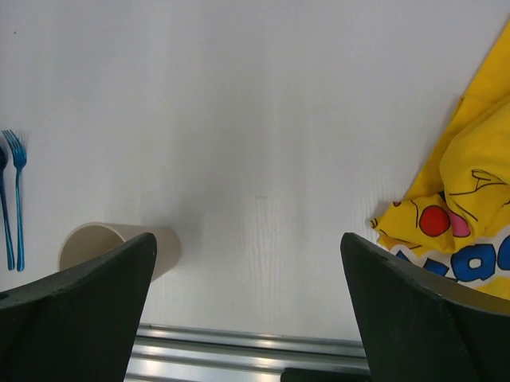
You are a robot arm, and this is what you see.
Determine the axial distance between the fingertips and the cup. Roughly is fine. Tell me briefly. 101 mm from the fingertips.
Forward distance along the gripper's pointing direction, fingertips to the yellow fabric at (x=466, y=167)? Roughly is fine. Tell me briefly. That'd be 125 mm.
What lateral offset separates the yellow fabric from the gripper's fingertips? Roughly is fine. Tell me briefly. 204 mm right or so.
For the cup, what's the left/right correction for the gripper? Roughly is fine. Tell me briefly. About 175 mm left, I think.
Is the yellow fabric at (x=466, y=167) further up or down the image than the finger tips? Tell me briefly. In the image, the yellow fabric at (x=466, y=167) appears further up.
